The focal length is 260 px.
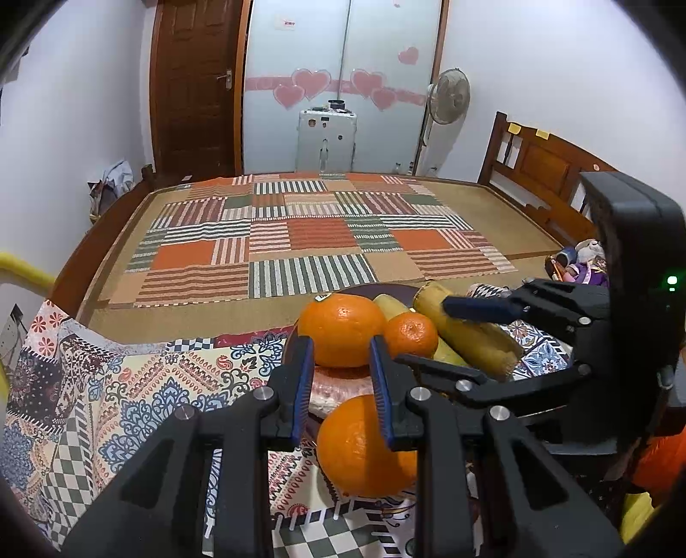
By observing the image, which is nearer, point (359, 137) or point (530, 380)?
point (530, 380)

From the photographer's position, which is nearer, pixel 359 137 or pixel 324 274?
pixel 324 274

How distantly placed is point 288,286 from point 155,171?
2.505 meters

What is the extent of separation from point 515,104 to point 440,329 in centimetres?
168.8

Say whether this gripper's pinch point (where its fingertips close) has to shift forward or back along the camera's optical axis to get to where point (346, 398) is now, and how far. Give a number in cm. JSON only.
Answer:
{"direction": "forward", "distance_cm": 3.2}

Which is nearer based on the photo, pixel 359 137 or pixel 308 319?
pixel 308 319

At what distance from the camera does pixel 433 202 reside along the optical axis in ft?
3.486

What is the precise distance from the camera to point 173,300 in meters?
0.486

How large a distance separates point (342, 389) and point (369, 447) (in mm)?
63

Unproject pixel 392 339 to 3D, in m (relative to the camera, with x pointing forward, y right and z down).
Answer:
(0.161, 0.031, 0.039)

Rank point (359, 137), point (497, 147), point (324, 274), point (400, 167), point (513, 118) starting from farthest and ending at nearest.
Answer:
1. point (400, 167)
2. point (359, 137)
3. point (497, 147)
4. point (513, 118)
5. point (324, 274)

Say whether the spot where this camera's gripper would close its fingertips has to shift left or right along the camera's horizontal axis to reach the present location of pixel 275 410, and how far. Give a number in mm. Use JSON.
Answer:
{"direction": "left", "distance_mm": 21}

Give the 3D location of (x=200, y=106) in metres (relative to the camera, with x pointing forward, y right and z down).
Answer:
(1.769, -1.316, -1.558)

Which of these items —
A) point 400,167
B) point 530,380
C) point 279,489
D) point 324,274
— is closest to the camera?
point 530,380

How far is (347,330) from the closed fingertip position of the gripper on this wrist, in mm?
38

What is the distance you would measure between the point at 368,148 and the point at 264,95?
3.019 ft

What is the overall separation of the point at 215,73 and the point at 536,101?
2.471m

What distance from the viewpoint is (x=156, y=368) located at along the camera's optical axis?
0.190 meters

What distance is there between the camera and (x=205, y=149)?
2048 millimetres

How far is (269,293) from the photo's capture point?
21.32 inches

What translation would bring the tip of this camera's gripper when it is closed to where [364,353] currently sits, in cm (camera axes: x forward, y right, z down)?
(4.4, 1.4, 1.7)

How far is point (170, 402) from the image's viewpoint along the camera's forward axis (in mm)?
169

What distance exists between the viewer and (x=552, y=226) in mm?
1050

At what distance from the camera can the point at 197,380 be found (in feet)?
0.629

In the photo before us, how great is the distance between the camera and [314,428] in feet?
0.516

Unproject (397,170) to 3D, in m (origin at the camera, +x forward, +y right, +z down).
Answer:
(2.128, 0.466, -0.924)

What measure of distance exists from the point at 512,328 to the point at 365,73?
203.3cm
